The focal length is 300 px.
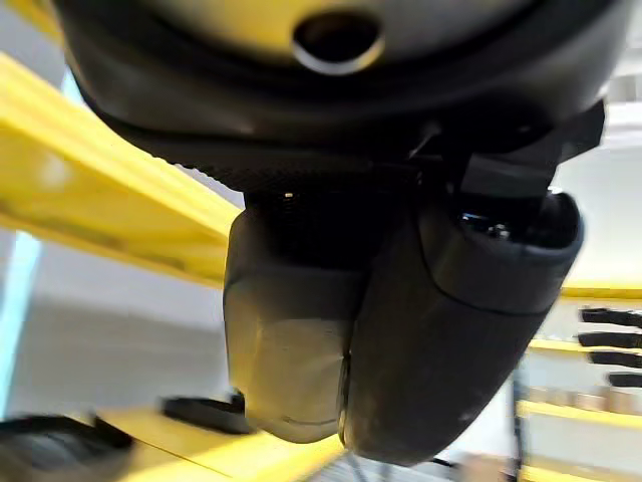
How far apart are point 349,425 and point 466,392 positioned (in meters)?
0.047

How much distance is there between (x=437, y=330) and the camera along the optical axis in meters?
0.071

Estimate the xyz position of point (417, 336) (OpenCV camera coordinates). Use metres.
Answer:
(0.021, 0.020, 0.073)

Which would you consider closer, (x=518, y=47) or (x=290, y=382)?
(x=518, y=47)

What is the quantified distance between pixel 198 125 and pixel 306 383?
88 millimetres

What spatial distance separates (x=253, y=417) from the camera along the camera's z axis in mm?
128

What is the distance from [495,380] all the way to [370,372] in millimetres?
33

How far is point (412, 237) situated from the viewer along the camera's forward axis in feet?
0.225

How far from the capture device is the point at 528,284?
0.199ft

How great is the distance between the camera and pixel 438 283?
0.065 metres

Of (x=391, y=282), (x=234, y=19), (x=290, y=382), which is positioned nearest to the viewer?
(x=234, y=19)

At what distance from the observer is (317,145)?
0.190ft

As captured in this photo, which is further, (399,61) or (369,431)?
(369,431)

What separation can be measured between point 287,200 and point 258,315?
37 mm

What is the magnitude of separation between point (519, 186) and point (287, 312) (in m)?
0.068

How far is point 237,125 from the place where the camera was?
55 mm

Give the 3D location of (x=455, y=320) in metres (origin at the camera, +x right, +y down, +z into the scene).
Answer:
(0.028, 0.015, 0.068)

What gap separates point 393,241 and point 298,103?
3.8 cm

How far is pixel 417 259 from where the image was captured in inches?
2.68

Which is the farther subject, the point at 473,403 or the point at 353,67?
the point at 473,403

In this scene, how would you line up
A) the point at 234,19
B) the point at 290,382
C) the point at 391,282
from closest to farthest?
the point at 234,19 < the point at 391,282 < the point at 290,382

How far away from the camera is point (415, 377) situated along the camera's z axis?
8.0cm

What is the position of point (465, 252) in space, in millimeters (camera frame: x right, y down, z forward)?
(27, -1, 61)
